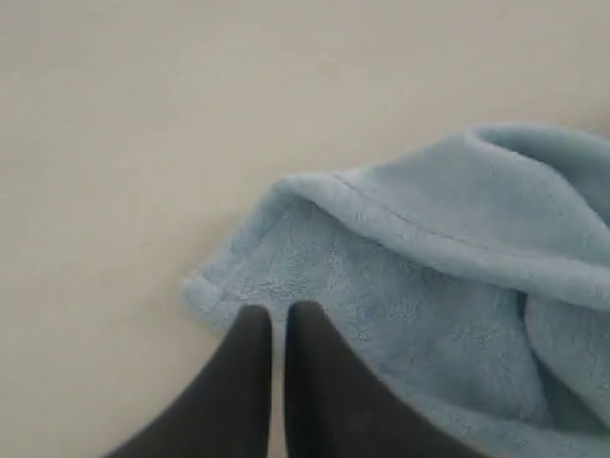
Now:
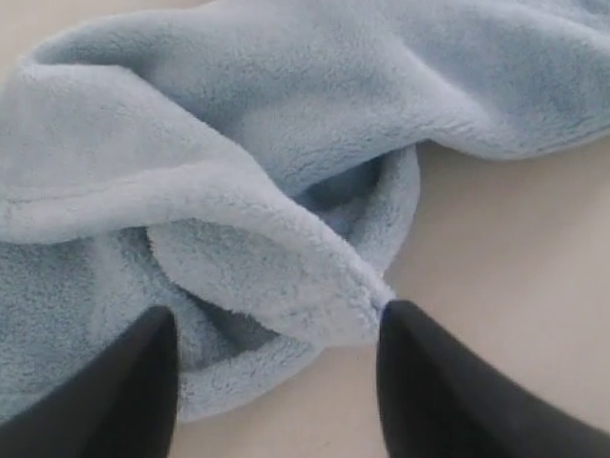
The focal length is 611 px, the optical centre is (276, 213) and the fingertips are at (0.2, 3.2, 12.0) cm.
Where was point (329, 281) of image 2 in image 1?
out of view
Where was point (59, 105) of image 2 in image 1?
[492, 177]
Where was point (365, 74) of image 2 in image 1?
out of view
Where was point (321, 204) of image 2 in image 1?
out of view
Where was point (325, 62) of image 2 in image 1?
out of view
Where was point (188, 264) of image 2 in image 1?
[561, 343]
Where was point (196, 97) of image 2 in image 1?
out of view
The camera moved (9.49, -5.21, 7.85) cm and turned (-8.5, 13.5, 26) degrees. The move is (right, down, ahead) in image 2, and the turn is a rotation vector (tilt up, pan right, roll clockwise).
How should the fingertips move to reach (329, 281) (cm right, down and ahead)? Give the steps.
In image 1: out of view, so can't triangulate
Depth by eye ≈ 18.1 cm
Right of the camera = (x − centre x) × depth / focal length = (329 − 276) × 18.1 / 611 = 1.6 cm
Down from the camera = (y − centre y) × depth / focal length = (281 − 213) × 18.1 / 611 = 2.0 cm
From the fingertips = (right, down, depth) − fingertips = (1.6, 2.0, 18.1) − (0.2, 3.2, 12.0) = (1.4, -1.2, 6.1) cm
Would the fingertips close on that exact spot? no
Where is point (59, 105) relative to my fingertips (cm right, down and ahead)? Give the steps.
In image 1: (492, 177)
Lens distortion: small
With the camera's turn undone = (492, 177) rotated by (8.5, -13.5, -26) degrees = (292, 33)
Parallax in x = 292 − 59 = 233 px
Pixels from centre = 292 − 276 = 16 px
Depth = (focal length × move right − pixels from centre × move ahead) / parallax = (611 × 9.49 − 16 × 7.85) / 233 = (5798.39 − 125.6) / 233 = 5672.79 / 233 = 24.3 cm
Right of the camera = (x − centre x) × depth / focal length = (59 − 276) × 24.3 / 611 = -8.6 cm
Down from the camera = (y − centre y) × depth / focal length = (105 − 213) × 24.3 / 611 = -4.3 cm
From the fingertips = (right, down, depth) − fingertips = (-8.6, -4.3, 24.3) − (0.2, 3.2, 12.0) = (-8.8, -7.5, 12.3) cm
Would the fingertips close on that exact spot? no
